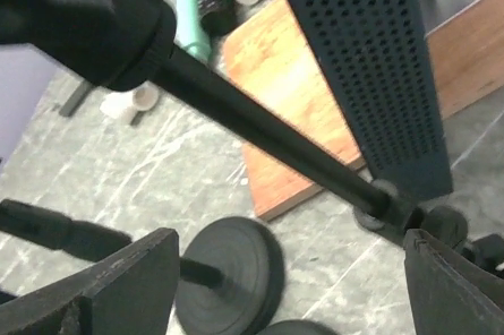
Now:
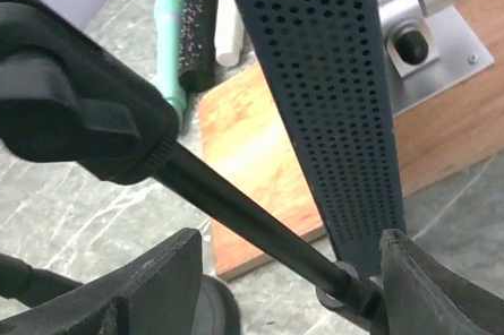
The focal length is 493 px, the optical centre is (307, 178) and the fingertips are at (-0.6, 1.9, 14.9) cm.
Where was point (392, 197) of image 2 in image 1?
[429, 114]
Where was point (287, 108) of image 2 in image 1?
[311, 28]
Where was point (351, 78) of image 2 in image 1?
out of view
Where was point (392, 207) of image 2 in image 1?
[430, 126]
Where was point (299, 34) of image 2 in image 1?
out of view
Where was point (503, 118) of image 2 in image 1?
out of view
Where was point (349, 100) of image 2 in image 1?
[377, 13]
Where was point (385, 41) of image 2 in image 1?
out of view
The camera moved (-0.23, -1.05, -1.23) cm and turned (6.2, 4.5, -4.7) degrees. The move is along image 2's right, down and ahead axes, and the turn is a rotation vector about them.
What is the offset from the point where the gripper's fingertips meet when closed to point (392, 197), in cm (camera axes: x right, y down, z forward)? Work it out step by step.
Same point in image 1: (429, 114)
Lens distortion: small
Without the rotation = (429, 114) rotated by (-6.2, -4.5, 4.7) degrees = (390, 177)
Parallax in y = 177 - 197 = -20 px
Pixels from centre = 177 - 178 = -1 px
Depth = (focal length · move down - pixels from centre · move ahead) / parallax = (493 · (-1.05) - (-1) · (-1.23)) / (-20) = (-517.65 - 1.23) / (-20) = -518.88 / (-20) = 25.9 cm
Right of the camera = (x - centre x) · depth / focal length = (392 - 307) · 25.9 / 493 = 4.5 cm
Down from the camera = (y - centre y) · depth / focal length = (197 - 178) · 25.9 / 493 = 1.0 cm
From the fingertips = (right, down, depth) - fingertips = (4.5, 1.0, 25.9) - (-0.6, 1.9, 14.9) = (5.1, -0.9, 11.0) cm
If I closed now, would that point be between the fingertips? no
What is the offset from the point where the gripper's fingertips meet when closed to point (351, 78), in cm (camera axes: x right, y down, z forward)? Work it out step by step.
Same point in image 1: out of view, so can't triangulate
Estimated depth ≈ 18.1 cm
Right of the camera = (x - centre x) · depth / focal length = (351 - 307) · 18.1 / 493 = 1.6 cm
Down from the camera = (y - centre y) · depth / focal length = (78 - 178) · 18.1 / 493 = -3.7 cm
From the fingertips = (right, down, depth) - fingertips = (1.6, -3.7, 18.1) - (-0.6, 1.9, 14.9) = (2.2, -5.6, 3.2) cm
If I closed now, would that point be between the fingertips? no
